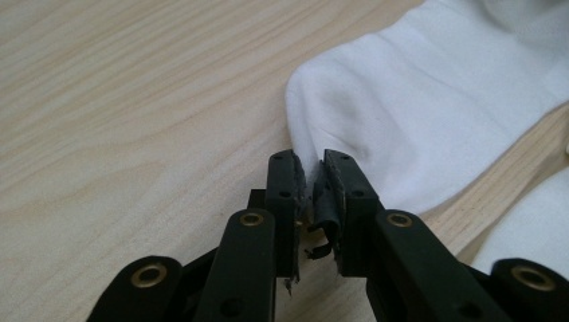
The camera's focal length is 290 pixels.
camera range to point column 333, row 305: 99 millimeters.
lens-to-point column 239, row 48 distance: 147 millimeters.
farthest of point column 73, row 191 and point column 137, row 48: Point column 137, row 48.
